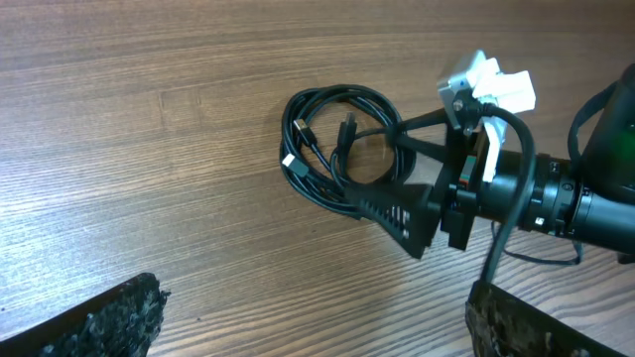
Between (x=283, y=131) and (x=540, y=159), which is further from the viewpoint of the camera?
(x=283, y=131)

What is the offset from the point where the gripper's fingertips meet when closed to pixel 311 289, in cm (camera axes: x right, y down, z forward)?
(-0.6, 7.4, 22.0)

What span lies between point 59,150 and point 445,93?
32.8cm

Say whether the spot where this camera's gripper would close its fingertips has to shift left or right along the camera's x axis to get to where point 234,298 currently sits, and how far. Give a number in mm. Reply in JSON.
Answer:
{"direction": "left", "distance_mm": 76}

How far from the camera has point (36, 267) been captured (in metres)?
0.262

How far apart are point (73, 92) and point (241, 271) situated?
0.764ft

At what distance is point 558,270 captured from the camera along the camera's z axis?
39.9 centimetres

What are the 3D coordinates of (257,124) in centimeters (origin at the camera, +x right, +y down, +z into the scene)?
(-6.4, -5.8, 34.2)

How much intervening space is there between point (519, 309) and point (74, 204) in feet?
1.090

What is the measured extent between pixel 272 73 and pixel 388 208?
0.208 m

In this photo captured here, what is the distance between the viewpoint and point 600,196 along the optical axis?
0.201m

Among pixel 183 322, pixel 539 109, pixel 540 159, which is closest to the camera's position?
pixel 540 159

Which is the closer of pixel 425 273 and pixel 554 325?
pixel 554 325

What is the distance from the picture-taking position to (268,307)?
301mm

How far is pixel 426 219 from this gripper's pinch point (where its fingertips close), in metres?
0.147

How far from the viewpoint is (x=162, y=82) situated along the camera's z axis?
0.326m

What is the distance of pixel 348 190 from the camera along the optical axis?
0.272m

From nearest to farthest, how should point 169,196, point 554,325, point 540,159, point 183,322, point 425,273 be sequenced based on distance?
point 554,325
point 540,159
point 183,322
point 169,196
point 425,273

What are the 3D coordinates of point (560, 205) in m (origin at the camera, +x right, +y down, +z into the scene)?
(0.160, 0.018, 0.211)

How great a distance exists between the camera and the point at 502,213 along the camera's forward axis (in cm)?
23.0

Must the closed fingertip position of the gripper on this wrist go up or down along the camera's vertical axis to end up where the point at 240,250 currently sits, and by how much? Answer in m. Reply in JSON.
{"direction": "down", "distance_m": 0.034}

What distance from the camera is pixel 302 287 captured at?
1.028 feet

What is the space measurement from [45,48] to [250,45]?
196 millimetres

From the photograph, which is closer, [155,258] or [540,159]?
[540,159]

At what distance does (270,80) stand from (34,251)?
0.267 meters

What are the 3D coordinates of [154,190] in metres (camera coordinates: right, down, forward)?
(-0.153, 0.011, 0.299)

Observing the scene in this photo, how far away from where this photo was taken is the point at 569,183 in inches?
8.25
